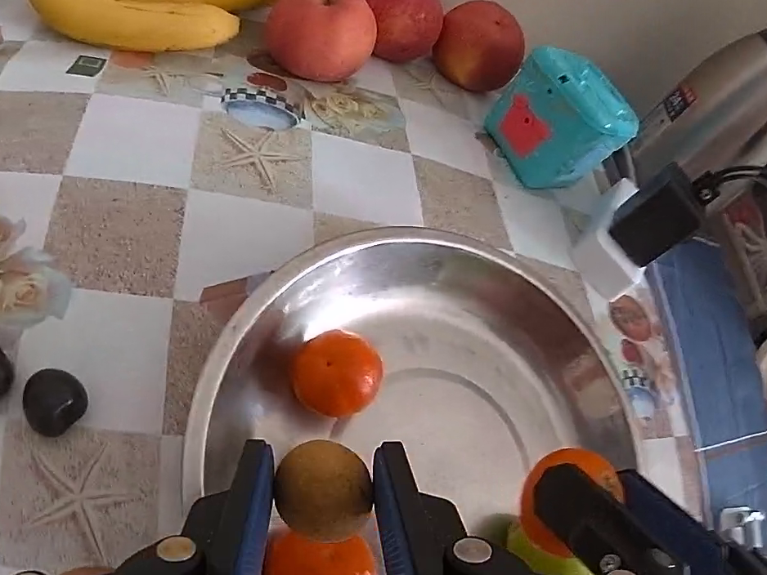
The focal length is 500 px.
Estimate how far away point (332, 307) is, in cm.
23.1
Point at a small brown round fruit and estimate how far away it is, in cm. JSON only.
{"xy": [324, 482], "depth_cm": 11.5}
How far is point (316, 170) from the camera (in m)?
0.28
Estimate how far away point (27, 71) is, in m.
0.25
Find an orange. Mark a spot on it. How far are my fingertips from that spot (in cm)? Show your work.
Where the fingertips would meet: at (315, 452), depth ~ 13.1 cm
Orange: at (338, 372), depth ~ 19.8 cm
Forward = object depth - fingertip depth = 19.8 - 13.1 = 6.7 cm
Right of the fingertips ~ 0.9 cm
Down from the fingertips ~ -1.5 cm
Straight-line distance = sqrt(forward**2 + right**2 + down**2) = sqrt(6.7**2 + 0.9**2 + (-1.5)**2) = 6.9 cm
